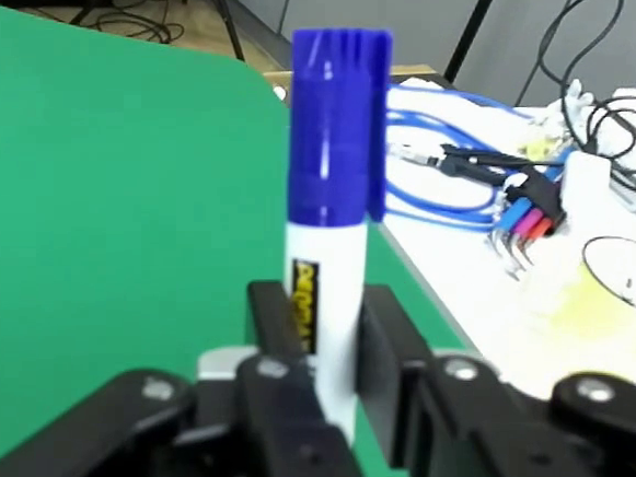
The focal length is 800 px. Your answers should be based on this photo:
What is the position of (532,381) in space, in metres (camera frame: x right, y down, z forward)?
(0.159, 0.109, 0.647)

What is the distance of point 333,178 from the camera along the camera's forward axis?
6.39 inches

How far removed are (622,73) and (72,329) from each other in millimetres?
1432

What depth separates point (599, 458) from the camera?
12.5 centimetres

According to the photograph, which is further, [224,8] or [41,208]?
[224,8]

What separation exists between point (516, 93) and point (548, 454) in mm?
1847

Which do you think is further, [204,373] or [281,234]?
[281,234]

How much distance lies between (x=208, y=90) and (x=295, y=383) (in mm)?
729

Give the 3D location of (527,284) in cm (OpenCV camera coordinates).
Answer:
(17.4, 4.0, 72.5)

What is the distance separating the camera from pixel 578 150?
869 mm

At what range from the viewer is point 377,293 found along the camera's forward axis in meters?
0.167

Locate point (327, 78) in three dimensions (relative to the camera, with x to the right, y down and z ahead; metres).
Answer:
(0.001, -0.031, 0.158)

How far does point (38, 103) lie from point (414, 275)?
373 mm

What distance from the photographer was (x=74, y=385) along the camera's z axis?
480 millimetres

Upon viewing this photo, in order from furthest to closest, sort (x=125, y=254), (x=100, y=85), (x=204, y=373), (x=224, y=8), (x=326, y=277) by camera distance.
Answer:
(x=224, y=8) > (x=100, y=85) > (x=125, y=254) > (x=326, y=277) > (x=204, y=373)

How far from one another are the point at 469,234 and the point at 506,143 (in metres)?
0.197

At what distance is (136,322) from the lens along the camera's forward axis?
53.7 centimetres

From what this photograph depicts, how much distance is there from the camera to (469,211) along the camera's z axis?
80.5 cm

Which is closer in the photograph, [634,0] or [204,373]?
[204,373]

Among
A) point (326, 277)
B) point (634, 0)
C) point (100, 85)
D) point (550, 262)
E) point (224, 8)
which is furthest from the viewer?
point (224, 8)

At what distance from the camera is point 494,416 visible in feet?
0.383

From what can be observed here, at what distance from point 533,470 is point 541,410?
0.032 metres

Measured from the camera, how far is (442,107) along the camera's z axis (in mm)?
974
